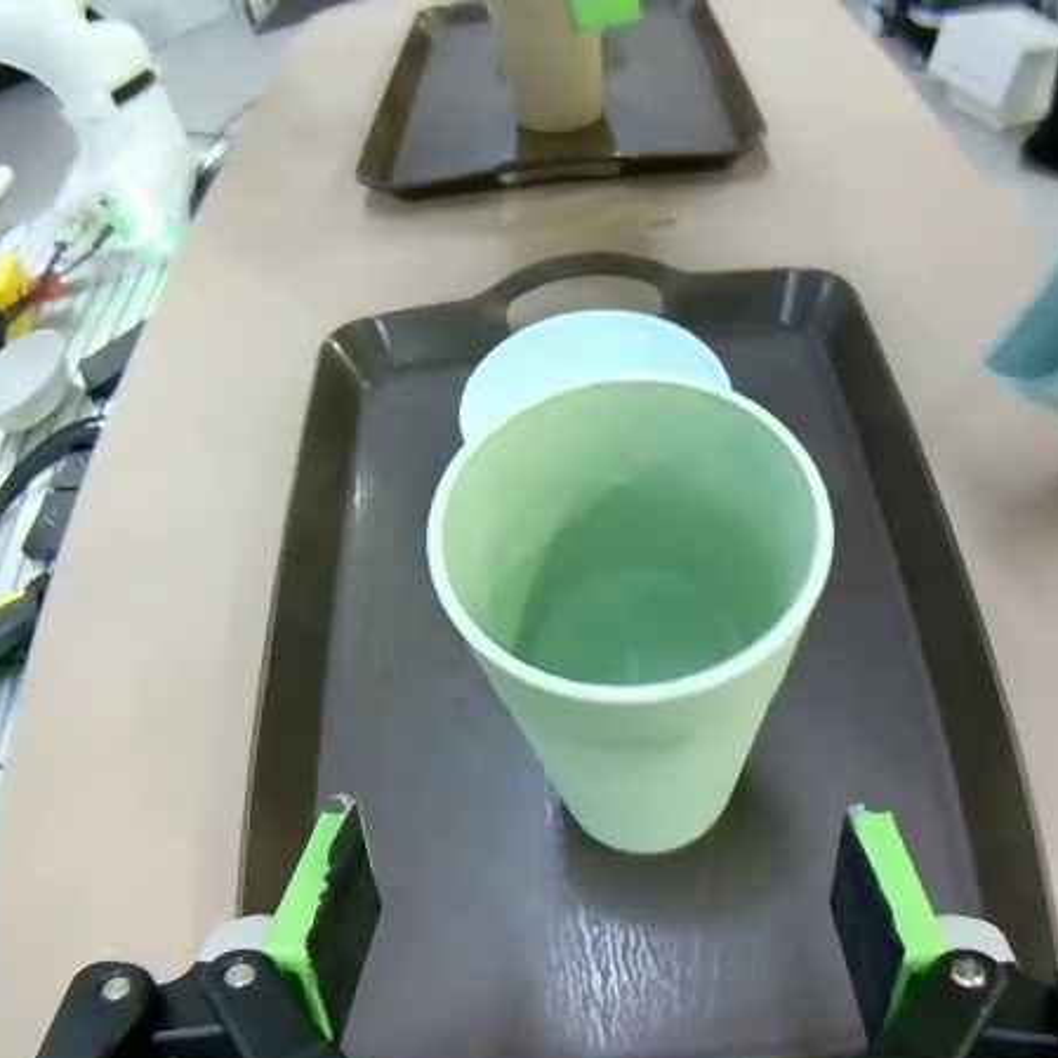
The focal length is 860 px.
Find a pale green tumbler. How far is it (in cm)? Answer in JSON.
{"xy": [632, 540], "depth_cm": 24.5}
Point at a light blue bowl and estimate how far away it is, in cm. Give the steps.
Location: (569, 352)
Edges: (464, 390), (701, 340)
Apparent size = √((701 - 464)² + (390 - 340)²) = 242 px
Real size ≈ 10.3 cm
Depth = focal length · real size / apparent size = 860 · 10.3 / 242 = 36.6 cm
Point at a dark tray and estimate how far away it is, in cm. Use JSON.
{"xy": [538, 955], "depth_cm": 28.0}
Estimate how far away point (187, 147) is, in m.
0.800
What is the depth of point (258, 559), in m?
0.390
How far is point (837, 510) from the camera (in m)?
0.369
